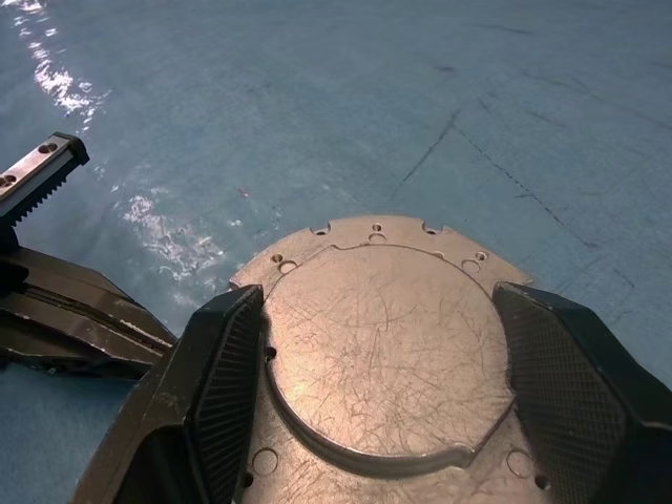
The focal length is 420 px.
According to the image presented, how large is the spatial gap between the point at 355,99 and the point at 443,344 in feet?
0.613

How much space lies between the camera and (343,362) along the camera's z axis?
0.095m

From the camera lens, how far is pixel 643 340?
0.139m

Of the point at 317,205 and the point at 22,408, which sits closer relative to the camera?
the point at 22,408

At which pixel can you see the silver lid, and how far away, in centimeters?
(383, 347), 9.7 centimeters

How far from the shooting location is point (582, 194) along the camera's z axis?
182 millimetres

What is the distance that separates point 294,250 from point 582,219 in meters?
0.128

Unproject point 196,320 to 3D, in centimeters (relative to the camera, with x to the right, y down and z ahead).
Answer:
(-2.6, 1.3, 8.0)

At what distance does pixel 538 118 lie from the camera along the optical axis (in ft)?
0.711

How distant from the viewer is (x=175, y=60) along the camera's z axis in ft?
0.973

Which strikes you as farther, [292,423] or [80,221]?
[80,221]

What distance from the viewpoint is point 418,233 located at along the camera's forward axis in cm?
12.4

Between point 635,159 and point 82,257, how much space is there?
261mm

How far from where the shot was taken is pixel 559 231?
6.74 inches

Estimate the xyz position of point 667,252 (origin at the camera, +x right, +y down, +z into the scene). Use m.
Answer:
(0.131, -0.001, 0.159)

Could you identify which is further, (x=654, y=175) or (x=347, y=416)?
(x=654, y=175)

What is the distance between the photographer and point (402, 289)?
107 mm

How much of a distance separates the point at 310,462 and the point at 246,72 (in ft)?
0.848
